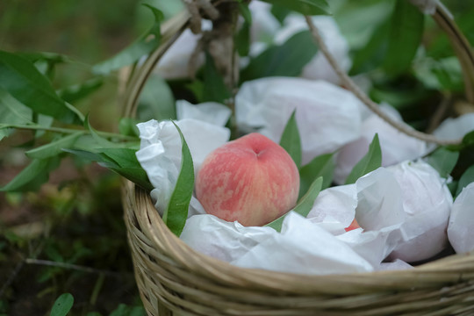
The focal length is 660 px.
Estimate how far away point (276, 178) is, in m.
0.490
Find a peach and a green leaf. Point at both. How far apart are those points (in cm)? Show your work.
Peach: at (248, 181), depth: about 48.3 cm
Green leaf: at (181, 191), depth: about 46.5 cm
Gap across the image: about 4.8 cm
Depth gap = 48.3 - 46.5 = 1.8 cm
Total distance = sqrt(gap across the image^2 + depth gap^2) = sqrt(4.8^2 + 1.8^2) = 5.1 cm
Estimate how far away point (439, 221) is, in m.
0.511
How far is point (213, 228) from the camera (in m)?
0.473
